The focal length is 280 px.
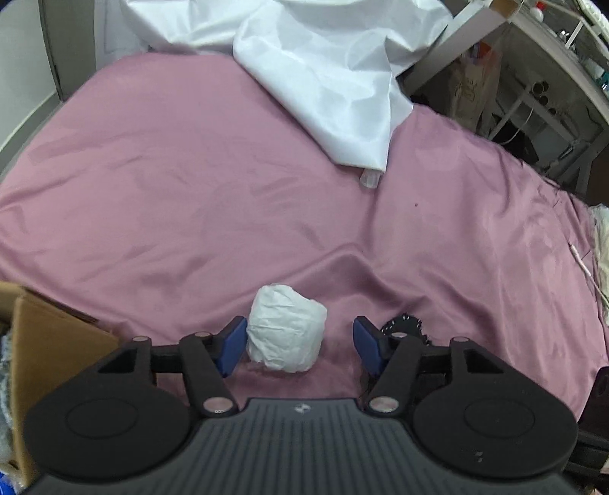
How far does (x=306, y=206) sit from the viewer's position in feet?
0.695

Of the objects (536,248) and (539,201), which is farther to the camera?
(539,201)

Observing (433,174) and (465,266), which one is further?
(433,174)

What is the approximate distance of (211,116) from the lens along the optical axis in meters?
0.238

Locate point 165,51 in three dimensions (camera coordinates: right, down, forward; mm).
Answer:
(-190, -283, 286)

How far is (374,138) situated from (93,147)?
0.263m

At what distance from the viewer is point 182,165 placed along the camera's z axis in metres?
0.208

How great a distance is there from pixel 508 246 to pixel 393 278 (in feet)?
0.516

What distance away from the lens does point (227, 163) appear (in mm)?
217

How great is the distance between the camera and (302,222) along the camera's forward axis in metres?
0.204

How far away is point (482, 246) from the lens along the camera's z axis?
222 mm

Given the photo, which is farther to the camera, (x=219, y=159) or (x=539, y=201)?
(x=539, y=201)

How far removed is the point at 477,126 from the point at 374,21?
1.537ft

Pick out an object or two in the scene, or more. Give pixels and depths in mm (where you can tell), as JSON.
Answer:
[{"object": "crumpled white soft ball", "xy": [286, 329], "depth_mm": 145}, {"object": "pink bedsheet", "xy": [190, 183], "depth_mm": 202}, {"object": "small clear cup", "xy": [370, 178]}, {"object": "white sheet", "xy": [327, 72], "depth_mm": 320}, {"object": "cardboard box", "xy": [46, 343]}]

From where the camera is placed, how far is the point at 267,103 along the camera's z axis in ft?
0.850

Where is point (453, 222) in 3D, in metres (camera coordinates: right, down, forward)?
(0.141, -0.029, 0.236)

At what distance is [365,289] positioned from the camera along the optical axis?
0.185 metres

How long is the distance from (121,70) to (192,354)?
1.269 feet
